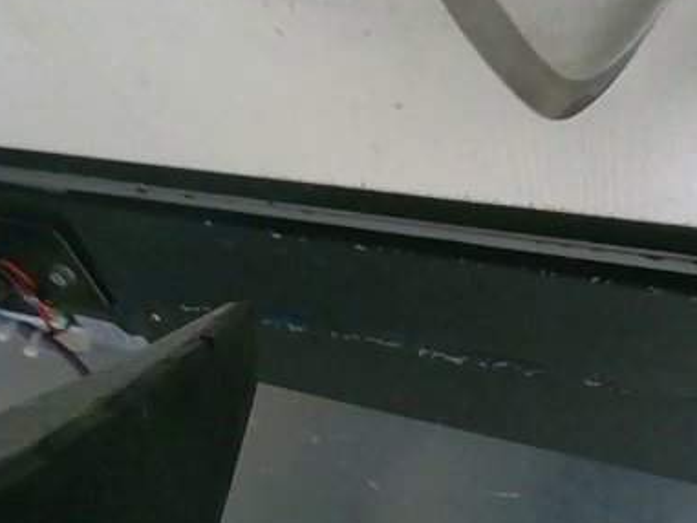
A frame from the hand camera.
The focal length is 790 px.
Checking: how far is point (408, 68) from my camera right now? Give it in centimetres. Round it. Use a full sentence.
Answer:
Point (408, 68) is at a depth of 26 centimetres.
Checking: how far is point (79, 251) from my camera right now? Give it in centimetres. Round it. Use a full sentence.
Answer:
Point (79, 251) is at a depth of 47 centimetres.
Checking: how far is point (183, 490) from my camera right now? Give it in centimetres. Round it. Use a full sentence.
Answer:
Point (183, 490) is at a depth of 12 centimetres.
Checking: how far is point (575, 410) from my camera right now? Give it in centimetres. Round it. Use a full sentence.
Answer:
Point (575, 410) is at a depth of 36 centimetres.
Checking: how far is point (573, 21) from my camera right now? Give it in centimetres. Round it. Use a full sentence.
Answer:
Point (573, 21) is at a depth of 22 centimetres.
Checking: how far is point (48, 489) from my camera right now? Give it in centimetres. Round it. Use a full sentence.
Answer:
Point (48, 489) is at a depth of 9 centimetres.
